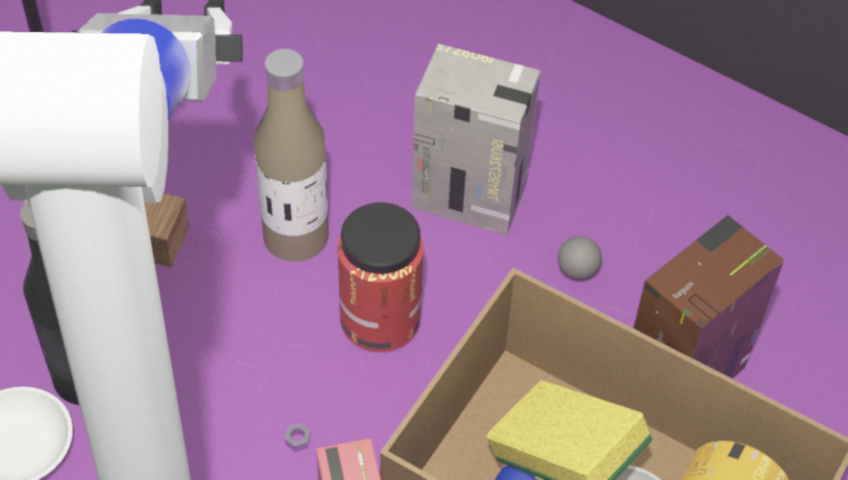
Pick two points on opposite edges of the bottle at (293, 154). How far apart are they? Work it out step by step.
Real size ≈ 5.9 cm
Endpoints: (255, 157), (325, 153)
Size in pixels = √((325 − 255)² + (157 − 153)²) = 70 px
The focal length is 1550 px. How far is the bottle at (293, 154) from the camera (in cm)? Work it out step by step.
Depth = focal length × real size / size in pixels = 1550 × 5.9 / 70 = 130.6 cm
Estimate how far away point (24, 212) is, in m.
1.141
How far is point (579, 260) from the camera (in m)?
1.369
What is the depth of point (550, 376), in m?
1.335
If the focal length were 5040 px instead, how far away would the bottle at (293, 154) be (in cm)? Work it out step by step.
Depth = focal length × real size / size in pixels = 5040 × 5.9 / 70 = 424.8 cm
